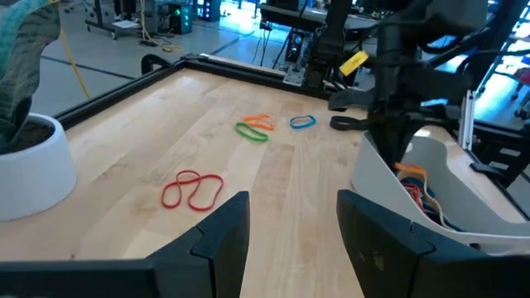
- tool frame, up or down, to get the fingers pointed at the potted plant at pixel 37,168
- down
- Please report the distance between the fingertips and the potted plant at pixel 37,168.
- 275 mm
